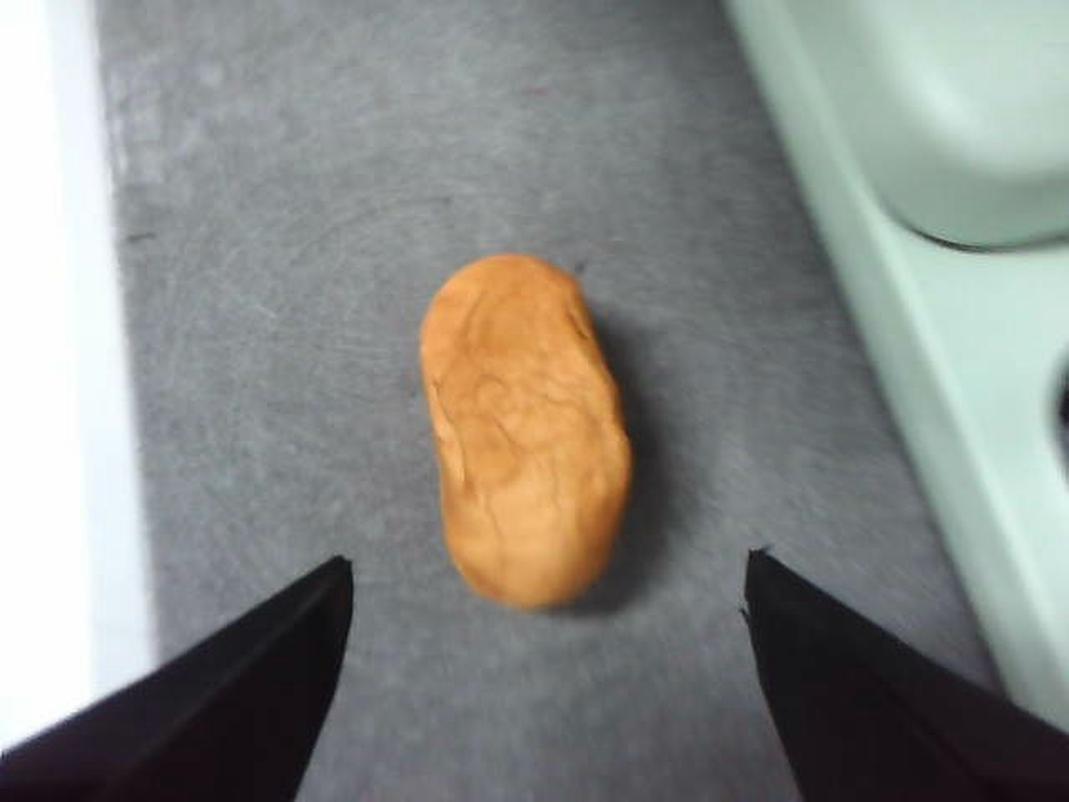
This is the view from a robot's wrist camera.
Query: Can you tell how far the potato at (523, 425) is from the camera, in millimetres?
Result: The z-distance from the camera to the potato at (523, 425) is 180 millimetres.
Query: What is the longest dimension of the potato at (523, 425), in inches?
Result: The overall length of the potato at (523, 425) works out to 3.5 inches.
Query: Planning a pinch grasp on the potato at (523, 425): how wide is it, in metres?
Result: The potato at (523, 425) has a width of 0.046 metres.
